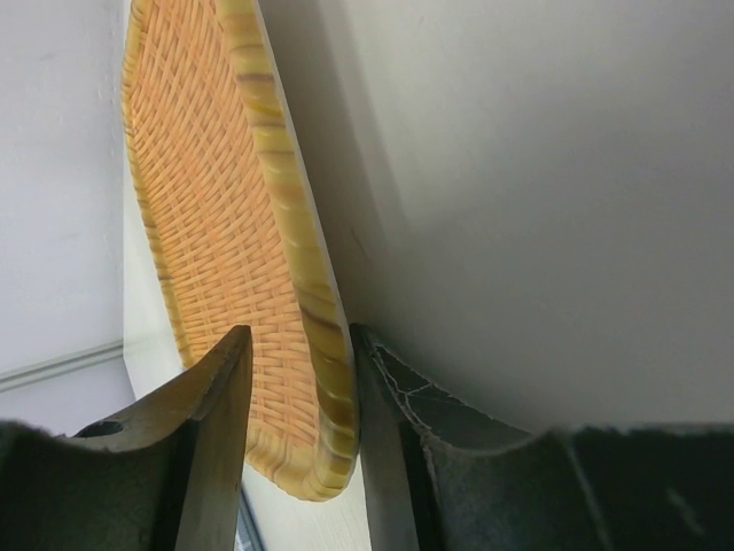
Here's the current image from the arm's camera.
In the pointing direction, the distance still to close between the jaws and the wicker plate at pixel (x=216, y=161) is 7.3 centimetres.
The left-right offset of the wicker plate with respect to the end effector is 3.3 centimetres to the left.
